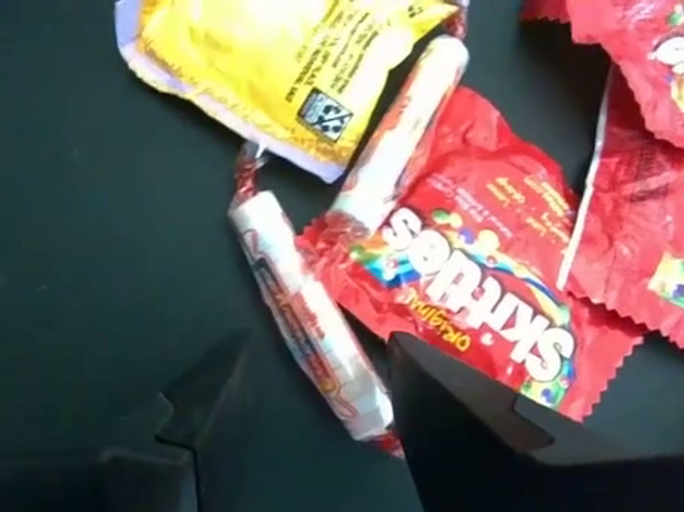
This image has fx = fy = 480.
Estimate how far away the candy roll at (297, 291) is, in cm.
11.7
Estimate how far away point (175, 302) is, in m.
0.12
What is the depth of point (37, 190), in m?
0.12
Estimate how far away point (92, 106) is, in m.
0.13
